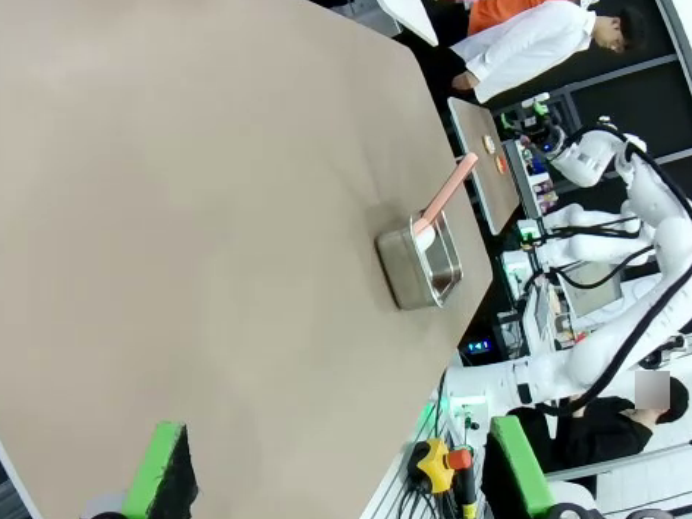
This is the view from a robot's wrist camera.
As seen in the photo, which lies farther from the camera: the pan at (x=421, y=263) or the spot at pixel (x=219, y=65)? the pan at (x=421, y=263)
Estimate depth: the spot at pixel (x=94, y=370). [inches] 11.1 in
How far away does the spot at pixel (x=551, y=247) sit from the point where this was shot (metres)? 2.196 m
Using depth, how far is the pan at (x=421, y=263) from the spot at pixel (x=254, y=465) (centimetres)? 35.5 cm
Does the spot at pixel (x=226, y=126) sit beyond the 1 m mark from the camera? no
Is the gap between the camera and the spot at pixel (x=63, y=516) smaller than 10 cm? no
